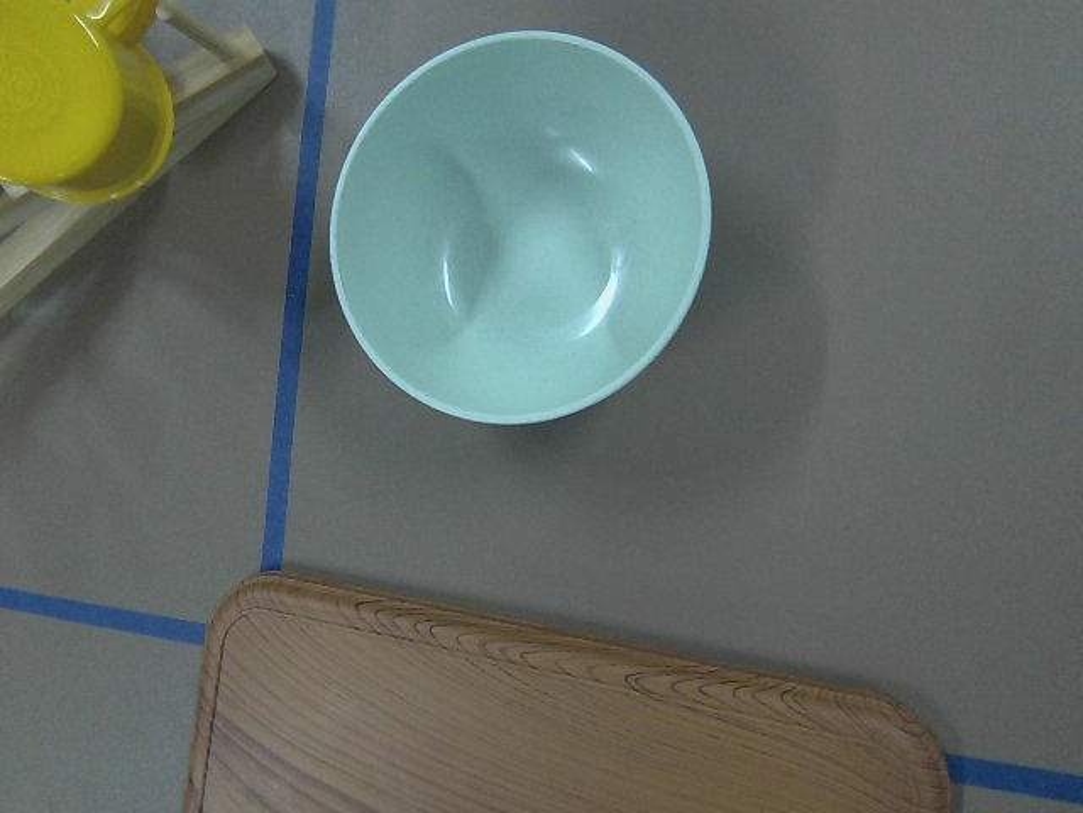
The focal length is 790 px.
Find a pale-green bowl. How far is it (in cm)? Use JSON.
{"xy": [520, 212], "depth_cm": 32.2}
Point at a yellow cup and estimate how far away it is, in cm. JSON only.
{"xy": [85, 94], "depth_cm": 27.0}
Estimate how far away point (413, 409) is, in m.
0.336
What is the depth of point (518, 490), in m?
0.324
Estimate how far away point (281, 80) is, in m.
0.357
